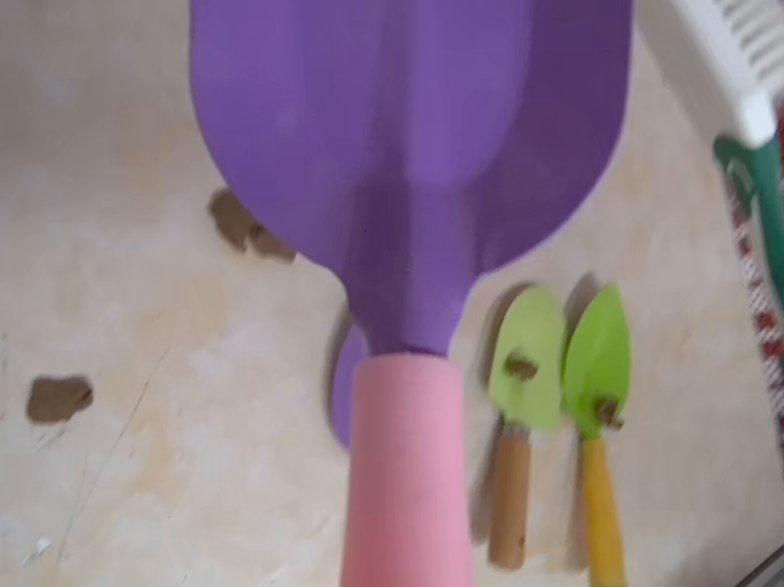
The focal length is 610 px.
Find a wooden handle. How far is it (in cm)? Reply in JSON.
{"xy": [515, 438], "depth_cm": 40.4}
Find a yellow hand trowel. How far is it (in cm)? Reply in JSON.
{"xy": [533, 326], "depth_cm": 43.4}
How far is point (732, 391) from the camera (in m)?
0.571
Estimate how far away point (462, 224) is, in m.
0.099
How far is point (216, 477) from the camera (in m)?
0.318
